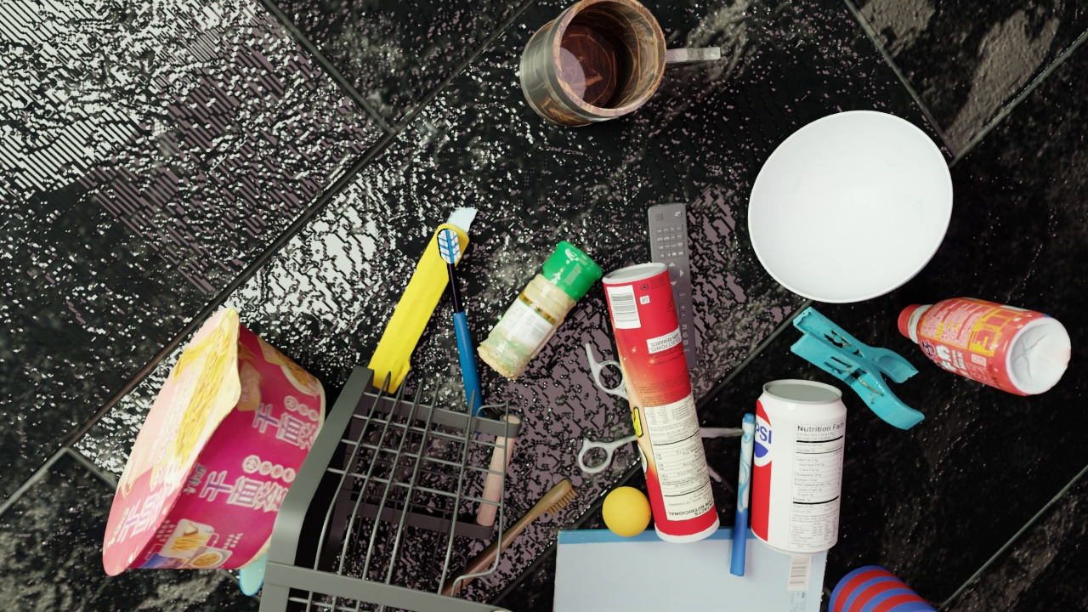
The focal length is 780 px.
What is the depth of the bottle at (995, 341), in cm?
61.7
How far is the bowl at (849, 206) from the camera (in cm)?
60.2
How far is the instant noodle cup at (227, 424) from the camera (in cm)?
52.0
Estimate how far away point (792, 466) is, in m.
0.615
